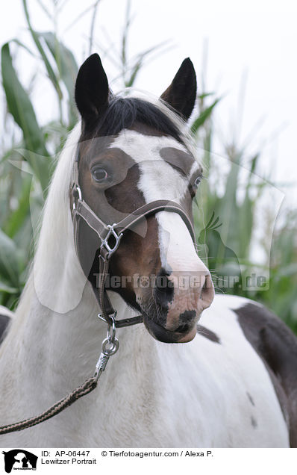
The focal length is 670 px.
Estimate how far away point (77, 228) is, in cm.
140.0
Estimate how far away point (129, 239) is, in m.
1.32
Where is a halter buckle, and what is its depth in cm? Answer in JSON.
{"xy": [107, 238], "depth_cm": 134.1}
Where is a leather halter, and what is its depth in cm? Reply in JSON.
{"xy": [115, 237], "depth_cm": 133.2}
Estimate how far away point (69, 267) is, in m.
1.43
